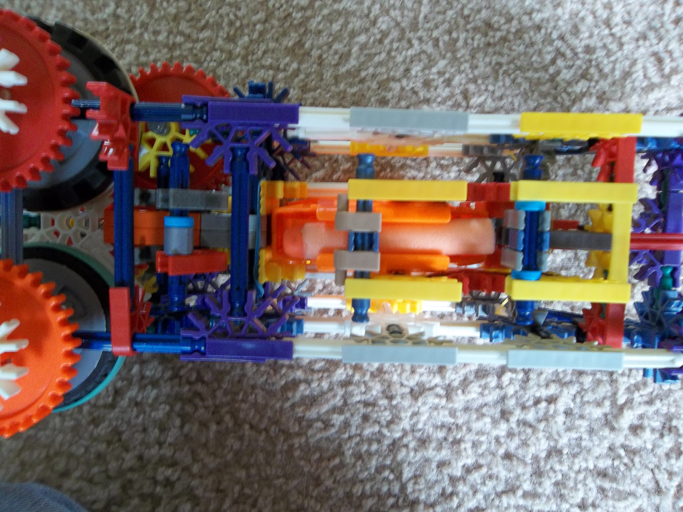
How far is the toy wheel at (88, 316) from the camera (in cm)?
19.4
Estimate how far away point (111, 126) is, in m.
0.162
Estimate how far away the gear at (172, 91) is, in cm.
20.2
